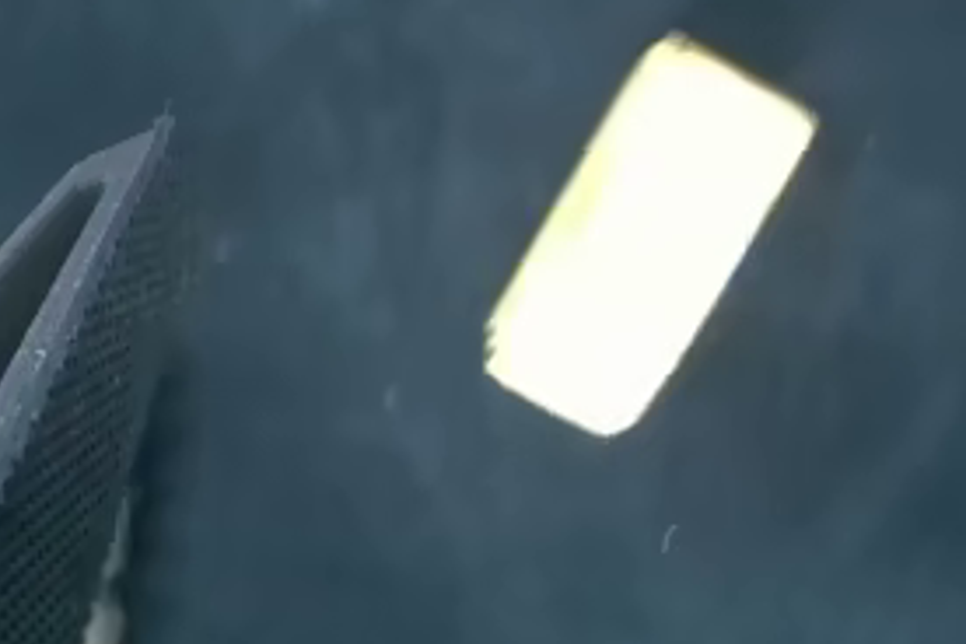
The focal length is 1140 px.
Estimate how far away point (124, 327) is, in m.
0.11
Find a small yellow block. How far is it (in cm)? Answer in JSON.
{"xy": [684, 169], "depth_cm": 18.9}
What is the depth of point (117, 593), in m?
0.24
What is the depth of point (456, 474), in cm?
23.2
